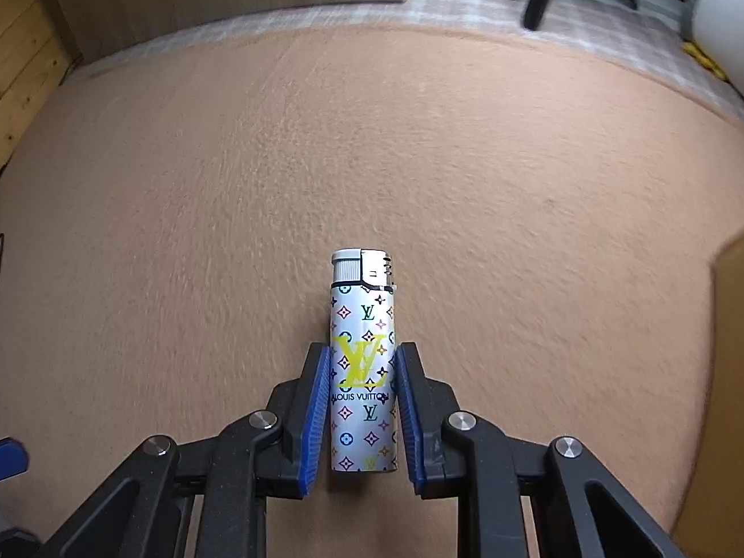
Prompt: open gripper how much for the patterned lighter at x=364, y=440, in m? Tell me briefly.
Response: The physical width of the patterned lighter at x=364, y=440 comes out to 0.021 m.

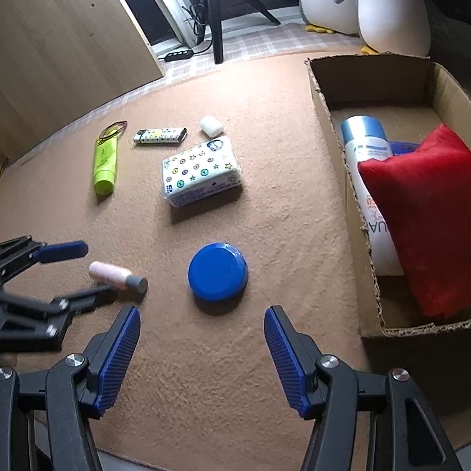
Prompt: open gripper how much for the blue round lid at x=219, y=269, in m? Tell me briefly.
Response: The physical width of the blue round lid at x=219, y=269 comes out to 0.049 m.

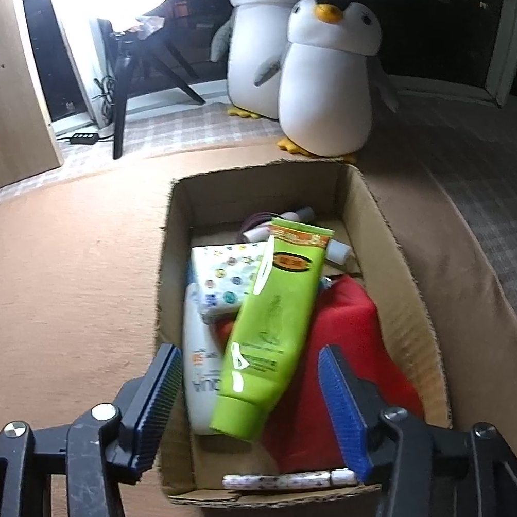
Prompt: open gripper how much for the green tube at x=268, y=335, in m? Tell me briefly.
Response: The physical width of the green tube at x=268, y=335 comes out to 0.043 m.

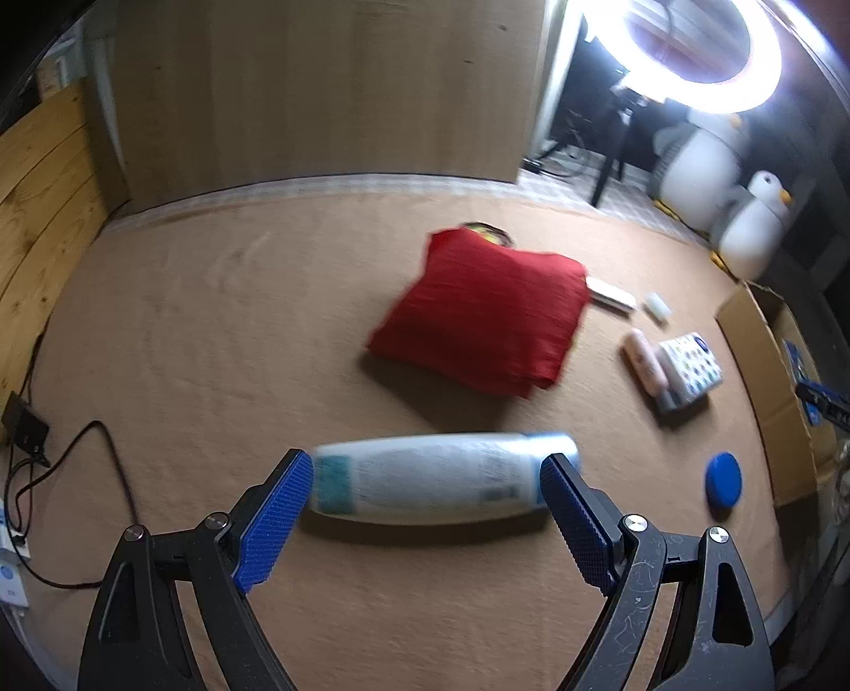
Prompt: open gripper how much for the red bag at x=491, y=318, in m? Tell me briefly.
Response: The physical width of the red bag at x=491, y=318 comes out to 0.100 m.

